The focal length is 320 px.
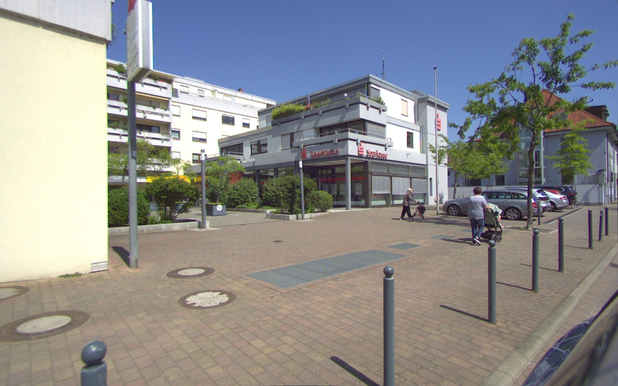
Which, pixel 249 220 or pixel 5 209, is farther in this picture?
pixel 249 220

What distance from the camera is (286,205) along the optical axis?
17.2 meters

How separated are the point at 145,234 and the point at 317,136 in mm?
17362

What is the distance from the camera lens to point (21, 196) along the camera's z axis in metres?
4.82

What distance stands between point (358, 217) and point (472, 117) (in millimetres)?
6691

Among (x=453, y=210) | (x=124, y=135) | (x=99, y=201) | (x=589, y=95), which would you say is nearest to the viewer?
(x=99, y=201)

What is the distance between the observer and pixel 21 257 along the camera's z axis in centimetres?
479

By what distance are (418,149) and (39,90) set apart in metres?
27.6

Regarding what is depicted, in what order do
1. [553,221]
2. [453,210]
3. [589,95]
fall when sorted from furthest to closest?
[453,210] → [553,221] → [589,95]

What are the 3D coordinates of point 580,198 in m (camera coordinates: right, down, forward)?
(25.54, 0.84, 29.61)

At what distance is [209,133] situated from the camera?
136ft

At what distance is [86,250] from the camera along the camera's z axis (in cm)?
538

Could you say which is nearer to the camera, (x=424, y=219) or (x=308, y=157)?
(x=424, y=219)

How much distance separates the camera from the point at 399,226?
12.5 m

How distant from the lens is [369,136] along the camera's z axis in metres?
22.1

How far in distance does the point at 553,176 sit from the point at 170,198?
123ft

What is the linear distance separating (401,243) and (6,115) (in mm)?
8434

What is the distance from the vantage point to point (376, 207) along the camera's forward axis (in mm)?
22226

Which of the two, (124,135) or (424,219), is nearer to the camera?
(424,219)

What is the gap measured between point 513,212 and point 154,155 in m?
33.2

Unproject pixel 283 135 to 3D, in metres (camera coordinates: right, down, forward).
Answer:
(-1.91, -4.60, 28.43)

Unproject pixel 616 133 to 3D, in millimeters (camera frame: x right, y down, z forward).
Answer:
(32676, -5694, 33495)

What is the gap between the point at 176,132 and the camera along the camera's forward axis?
3862cm
